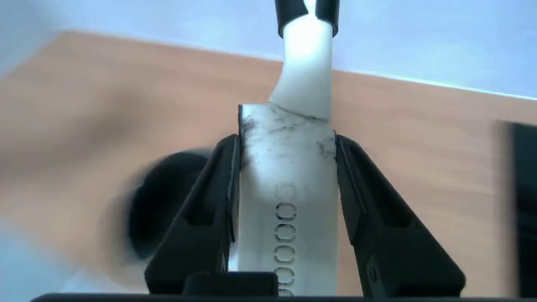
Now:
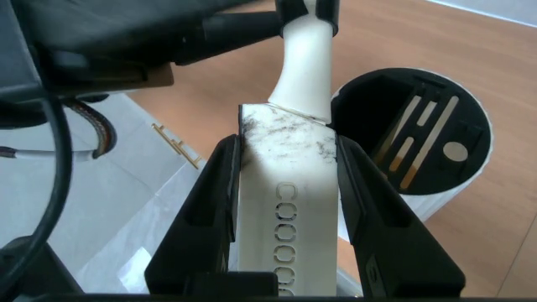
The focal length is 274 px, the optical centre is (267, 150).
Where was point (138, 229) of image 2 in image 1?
out of view
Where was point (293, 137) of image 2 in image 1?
moved
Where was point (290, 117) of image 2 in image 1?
moved
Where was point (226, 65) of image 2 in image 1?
[93, 145]
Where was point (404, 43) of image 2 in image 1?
[259, 96]
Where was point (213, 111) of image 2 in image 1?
[79, 198]
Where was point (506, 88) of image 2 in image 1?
[340, 123]
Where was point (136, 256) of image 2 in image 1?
out of view
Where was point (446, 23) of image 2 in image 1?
hidden
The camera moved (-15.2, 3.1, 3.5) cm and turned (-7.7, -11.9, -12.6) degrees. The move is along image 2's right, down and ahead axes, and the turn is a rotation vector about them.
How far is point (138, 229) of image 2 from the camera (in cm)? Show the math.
Match in image 1: out of view, so can't triangulate
Estimated depth ≈ 136.2 cm
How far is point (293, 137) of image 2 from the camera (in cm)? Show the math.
Match in image 1: it moved, so can't triangulate
Estimated depth ≈ 12.7 cm
